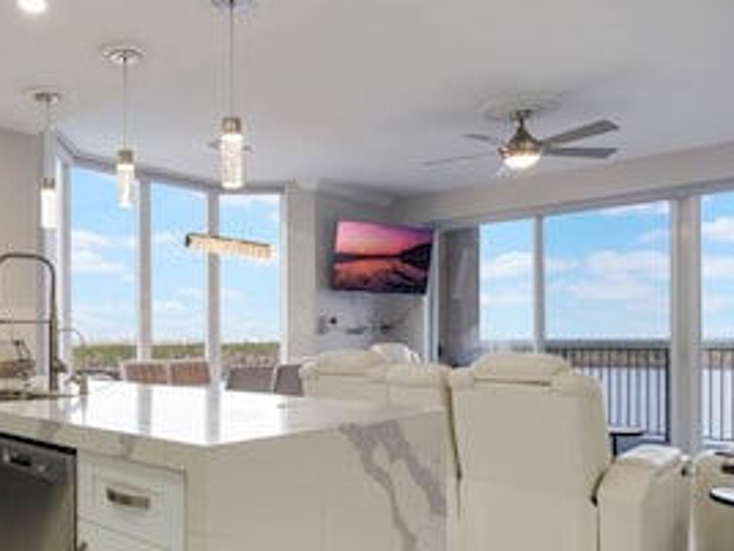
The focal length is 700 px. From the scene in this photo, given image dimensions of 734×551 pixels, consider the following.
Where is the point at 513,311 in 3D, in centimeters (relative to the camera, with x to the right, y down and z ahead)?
(131, 38, 708)

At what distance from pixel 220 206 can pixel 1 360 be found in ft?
10.2

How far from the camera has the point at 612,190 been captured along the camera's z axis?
6.48 meters

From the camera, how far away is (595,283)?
6.70m

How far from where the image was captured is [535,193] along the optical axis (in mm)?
6865

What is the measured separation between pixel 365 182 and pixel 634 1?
3680mm

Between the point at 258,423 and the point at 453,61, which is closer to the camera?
the point at 258,423

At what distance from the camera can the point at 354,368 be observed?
340cm

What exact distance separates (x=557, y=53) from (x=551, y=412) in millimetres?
1998

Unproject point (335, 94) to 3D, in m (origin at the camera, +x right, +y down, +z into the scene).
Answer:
(-0.25, -1.08, 4.41)

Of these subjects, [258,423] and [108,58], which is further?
[108,58]

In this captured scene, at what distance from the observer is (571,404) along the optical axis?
2.83 meters

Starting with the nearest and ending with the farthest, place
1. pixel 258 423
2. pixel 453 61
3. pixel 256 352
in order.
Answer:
pixel 258 423 → pixel 453 61 → pixel 256 352

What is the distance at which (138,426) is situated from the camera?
1.60m

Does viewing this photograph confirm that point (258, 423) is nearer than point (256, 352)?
Yes

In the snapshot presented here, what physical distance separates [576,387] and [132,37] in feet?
7.44

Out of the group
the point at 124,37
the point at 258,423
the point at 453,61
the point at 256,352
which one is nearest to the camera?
the point at 258,423

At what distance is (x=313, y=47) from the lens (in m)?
3.68

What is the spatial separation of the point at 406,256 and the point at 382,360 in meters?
3.68

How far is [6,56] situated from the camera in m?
2.90

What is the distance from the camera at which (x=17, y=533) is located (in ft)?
5.74

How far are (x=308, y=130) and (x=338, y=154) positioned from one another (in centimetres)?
75

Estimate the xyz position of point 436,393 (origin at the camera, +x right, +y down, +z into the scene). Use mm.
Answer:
(269, 526, 3110)
